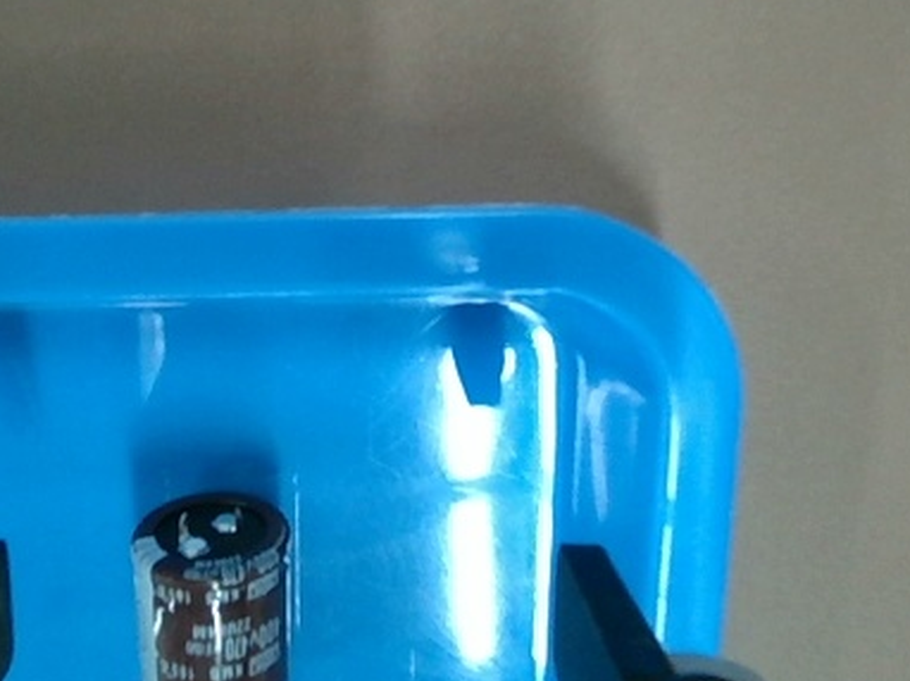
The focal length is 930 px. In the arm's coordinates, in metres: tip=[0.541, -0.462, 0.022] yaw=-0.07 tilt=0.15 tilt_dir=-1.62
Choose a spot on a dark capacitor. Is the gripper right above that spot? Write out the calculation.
Dark capacitor: at (217, 636)
Going straight down, the gripper lands at: (285, 570)
Error right in the image ≈ -0.012 m
Error up in the image ≈ -0.009 m
Image right, in the arm's axes = (cos(yaw), sin(yaw)) = (cos(-0.07), sin(-0.07)) = (0.998, -0.070)
Image up, in the arm's axes = (-sin(yaw), cos(yaw)) = (0.070, 0.998)
Move = error right × image right + error up × image up = -0.012 × (0.998, -0.070) + (-0.009) × (0.070, 0.998) = (-0.013, -0.008) m
Target = tip + move = (0.541, -0.462) + (-0.013, -0.008) = (0.528, -0.470) m
Distance to move = √((-0.013)² + (-0.008)²) = 0.015 m
Lined up (within 0.02 m)? 0.015 < 0.02, so yes
